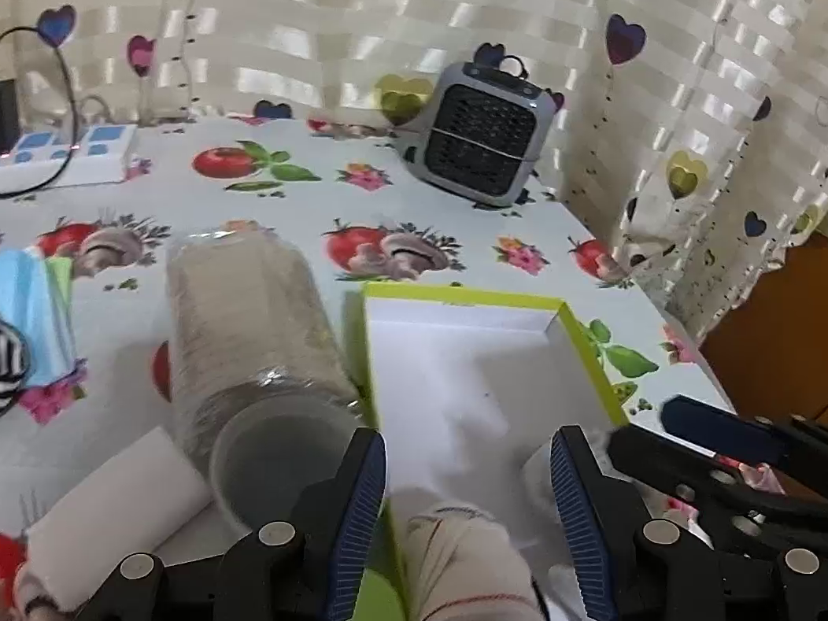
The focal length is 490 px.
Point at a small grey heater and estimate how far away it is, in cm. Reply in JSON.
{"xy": [483, 143], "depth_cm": 45.2}
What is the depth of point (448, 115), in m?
0.44
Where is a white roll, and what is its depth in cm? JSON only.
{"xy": [113, 505], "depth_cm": 16.9}
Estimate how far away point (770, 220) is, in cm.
75.8
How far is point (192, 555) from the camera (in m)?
0.18
